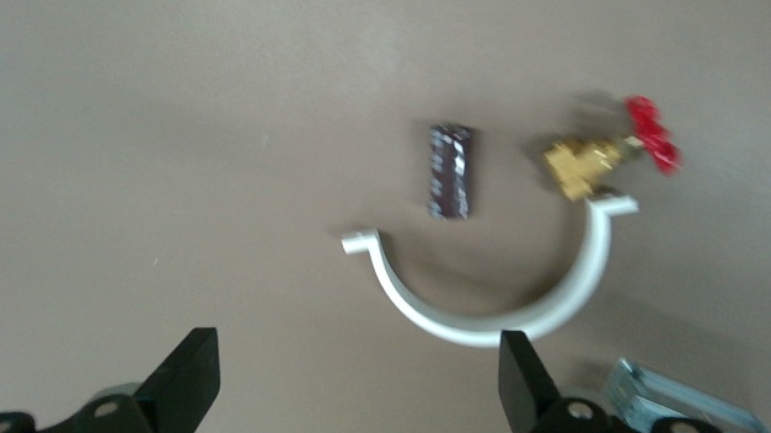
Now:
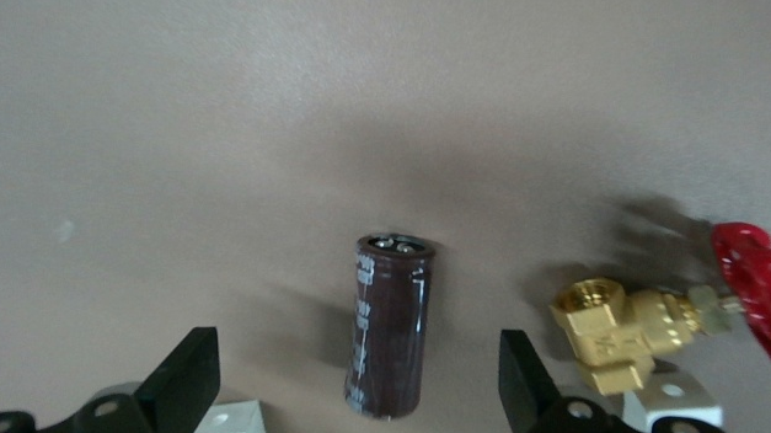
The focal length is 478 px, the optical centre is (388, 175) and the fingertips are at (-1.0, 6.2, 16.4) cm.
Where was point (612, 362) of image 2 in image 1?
[573, 179]
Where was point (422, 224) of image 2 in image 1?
[466, 119]
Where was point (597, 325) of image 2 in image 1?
[563, 160]
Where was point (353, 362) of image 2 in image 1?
[432, 189]
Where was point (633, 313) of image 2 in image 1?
[583, 152]
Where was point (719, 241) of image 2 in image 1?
[630, 109]
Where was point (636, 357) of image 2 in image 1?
[587, 176]
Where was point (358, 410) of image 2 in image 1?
[436, 215]
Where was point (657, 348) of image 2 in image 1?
[598, 170]
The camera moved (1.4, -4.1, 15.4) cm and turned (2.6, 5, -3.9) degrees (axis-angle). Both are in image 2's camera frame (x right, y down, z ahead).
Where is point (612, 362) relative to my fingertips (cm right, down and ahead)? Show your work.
In image 1: (573, 179)
Lens distortion: small
Corrected for the turn = (573, 179) rotated by (-2.6, -5, 3.9) degrees = (525, 211)
Shift in y = 211 − 362 = -151 px
Pixels from centre = 211 − 175 = 36 px
Depth = (focal length × move down − pixels from centre × move ahead) ÷ shift = (478 × (-4.1) − 36 × 15.4) ÷ (-151) = (-1959.8 − 554.4) ÷ (-151) = -2514.2 ÷ (-151) = 16.7 cm
Right of the camera ≈ 7.9 cm
Down from the camera ≈ 6.6 cm
From the fingertips = (right, down, depth) − fingertips = (7.9, 6.6, 16.7) − (-1.0, 6.2, 16.4) = (8.9, 0.4, 0.3) cm
Between the fingers? no
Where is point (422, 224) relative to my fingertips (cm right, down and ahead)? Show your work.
In image 1: (466, 119)
Lens distortion: small
Corrected for the turn = (466, 119) rotated by (-2.6, -5, 3.9) degrees = (426, 145)
Shift in y = 145 − 224 = -79 px
Pixels from centre = 145 − 175 = -30 px
Depth = (focal length × move down − pixels from centre × move ahead) ÷ shift = (478 × (-4.1) − (-30) × 15.4) ÷ (-79) = (-1959.8 − (-462)) ÷ (-79) = -1497.8 ÷ (-79) = 19.0 cm
Right of the camera = (x − centre x) × depth ÷ focal length = (422 − 388) × 19.0 ÷ 478 = 1.4 cm
Down from the camera = (y − centre y) × depth ÷ focal length = (224 − 175) × 19.0 ÷ 478 = 1.9 cm
From the fingertips = (right, down, depth) − fingertips = (1.4, 1.9, 19.0) − (-1.0, 6.2, 16.4) = (2.4, -4.3, 2.6) cm
Between the fingers? no
